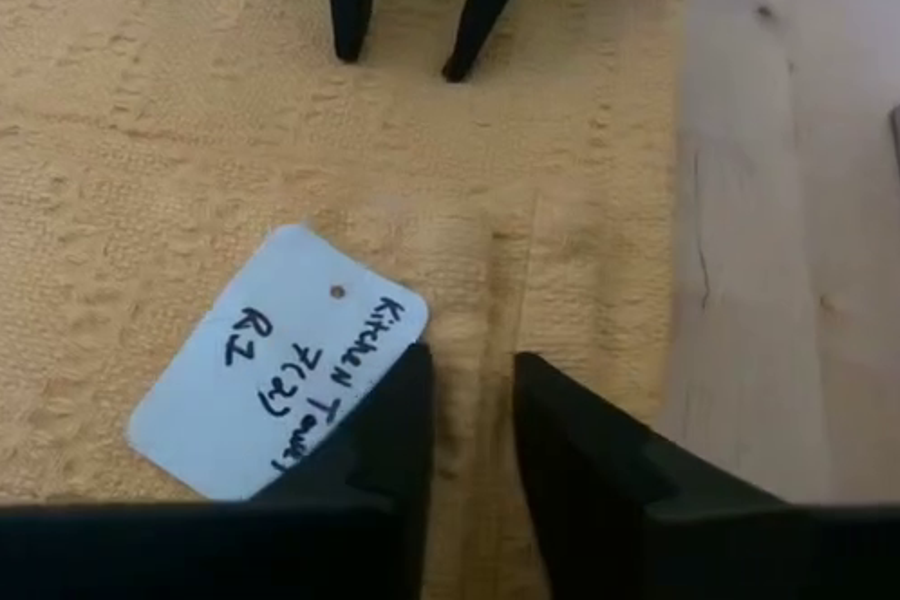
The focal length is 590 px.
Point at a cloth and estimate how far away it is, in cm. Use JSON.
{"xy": [109, 114], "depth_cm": 12.4}
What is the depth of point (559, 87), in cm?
13.5
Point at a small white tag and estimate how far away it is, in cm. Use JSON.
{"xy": [309, 328], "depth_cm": 10.4}
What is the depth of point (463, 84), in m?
0.134
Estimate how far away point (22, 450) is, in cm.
9.3
